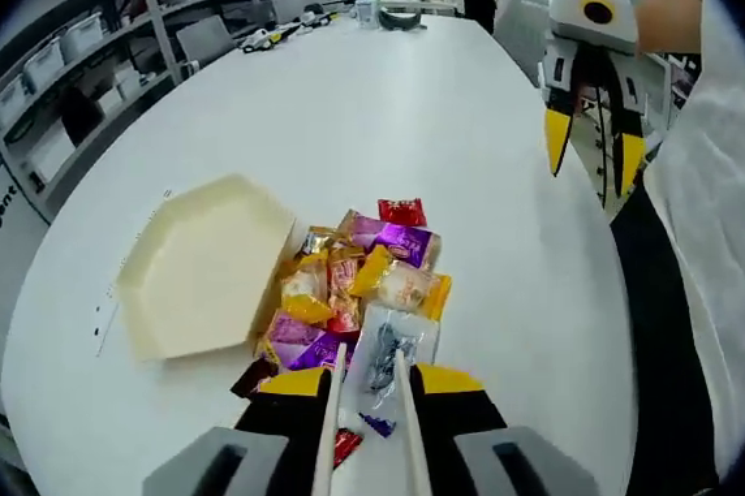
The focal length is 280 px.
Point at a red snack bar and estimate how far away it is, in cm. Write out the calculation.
Pixel: (395, 211)
Opposite edges: (379, 213), (422, 212)
Span in the image = √((422 - 379)² + (213 - 212)²) = 43 px
Physical span ≈ 4.1 cm
Depth = focal length · physical span / span in the image = 280 · 4.1 / 43 = 26.7 cm
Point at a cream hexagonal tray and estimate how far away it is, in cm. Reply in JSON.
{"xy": [196, 276], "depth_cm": 23.5}
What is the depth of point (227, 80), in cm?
61.9
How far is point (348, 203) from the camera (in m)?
0.281
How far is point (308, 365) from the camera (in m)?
0.172
